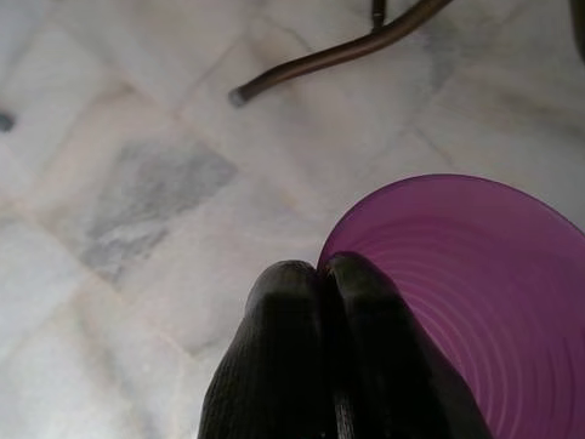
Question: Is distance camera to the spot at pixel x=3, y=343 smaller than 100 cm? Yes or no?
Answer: Yes.

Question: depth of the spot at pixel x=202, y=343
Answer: 66.6 cm.

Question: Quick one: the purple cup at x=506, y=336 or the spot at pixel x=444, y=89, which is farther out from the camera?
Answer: The spot at pixel x=444, y=89.

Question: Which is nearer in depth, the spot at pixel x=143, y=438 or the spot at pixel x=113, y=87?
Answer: The spot at pixel x=143, y=438.

